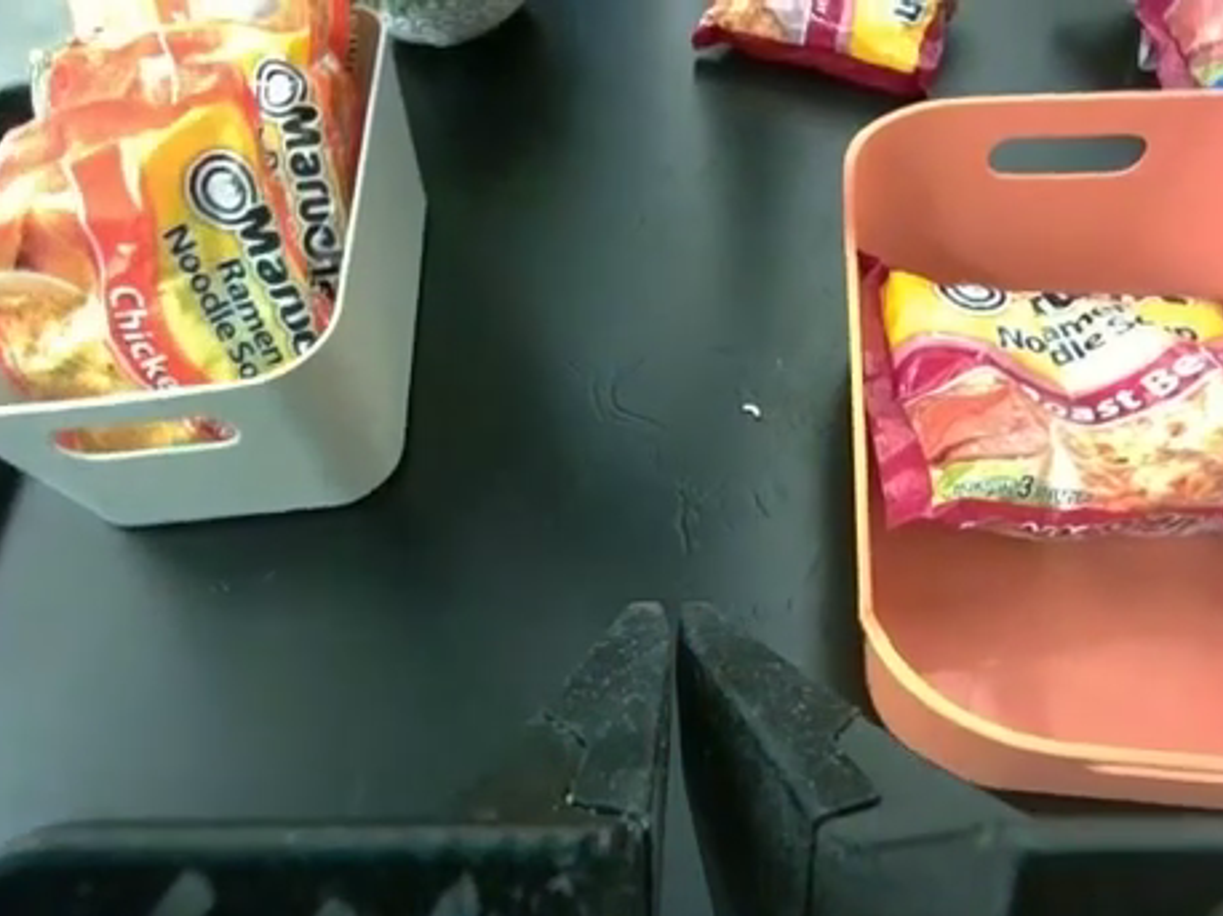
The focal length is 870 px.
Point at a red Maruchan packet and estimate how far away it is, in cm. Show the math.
Position in the image: (847, 49)
Opposite edges: (698, 48), (941, 48)
Size in the image = 941 - 698 = 243 px
Physical size ~ 11.5 cm
Distance = focal length * physical size / size in the image = 870 * 11.5 / 243 = 41.2 cm
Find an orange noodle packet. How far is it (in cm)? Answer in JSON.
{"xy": [113, 244], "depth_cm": 25.5}
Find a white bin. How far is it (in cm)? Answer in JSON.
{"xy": [313, 415], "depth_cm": 26.7}
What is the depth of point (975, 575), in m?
0.269
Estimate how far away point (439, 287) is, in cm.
36.8
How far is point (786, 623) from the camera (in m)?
0.271
